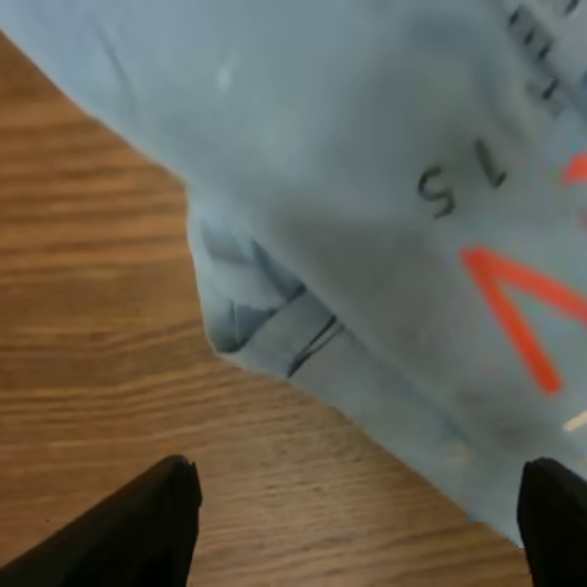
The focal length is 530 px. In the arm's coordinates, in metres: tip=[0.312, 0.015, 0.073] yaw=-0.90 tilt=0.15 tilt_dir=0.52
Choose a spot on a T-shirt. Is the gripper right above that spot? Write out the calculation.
T-shirt: pixel (537, 235)
Where the gripper would land: (352, 328)
Offset right in the picture ~ 0.058 m
Offset up in the picture ~ 0.031 m
Picture right, in the arm's axes = (cos(yaw), sin(yaw)) = (cos(-0.90), sin(-0.90)) = (0.622, -0.783)
Picture up, in the arm's axes = (-sin(yaw), cos(yaw)) = (0.783, 0.622)
Move = offset right * picture right + offset up * picture up = 0.058 * (0.622, -0.783) + 0.031 * (0.783, 0.622) = (0.060, -0.026) m
Target = tip + move = (0.312, 0.015) + (0.060, -0.026) = (0.372, -0.011) m
Distance to move = sqrt(0.060**2 + (-0.026)**2) = 0.065 m
Lined up (within 0.02 m)? 0.065 >= 0.02, so no
